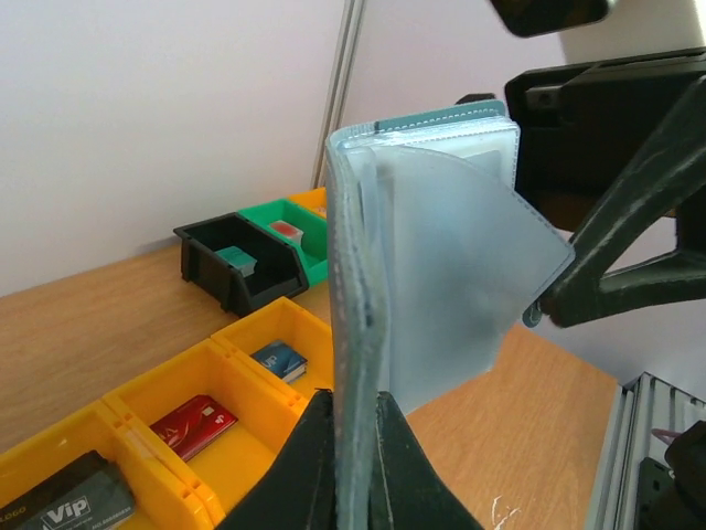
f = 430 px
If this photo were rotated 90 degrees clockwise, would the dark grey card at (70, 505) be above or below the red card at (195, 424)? Above
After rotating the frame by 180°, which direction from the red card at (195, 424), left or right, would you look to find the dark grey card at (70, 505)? Right
